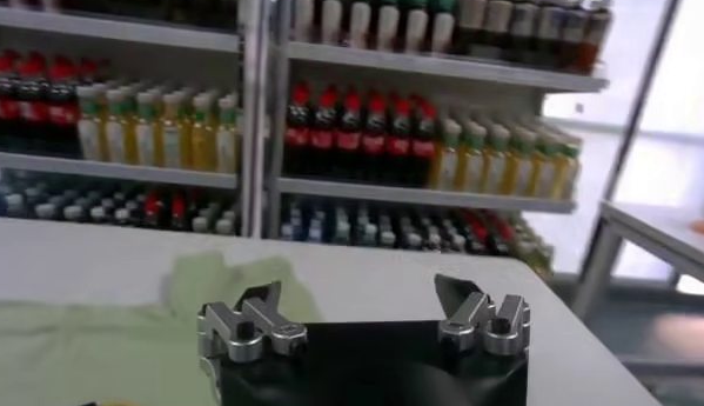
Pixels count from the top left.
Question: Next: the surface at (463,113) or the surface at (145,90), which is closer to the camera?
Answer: the surface at (145,90)

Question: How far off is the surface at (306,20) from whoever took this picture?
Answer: 39.6 inches

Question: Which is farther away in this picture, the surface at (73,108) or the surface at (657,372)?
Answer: the surface at (657,372)

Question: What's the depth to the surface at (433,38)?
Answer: 41.0 inches

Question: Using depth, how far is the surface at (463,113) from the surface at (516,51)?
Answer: 10.6 inches

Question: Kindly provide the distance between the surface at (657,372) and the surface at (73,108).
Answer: 74.4 inches

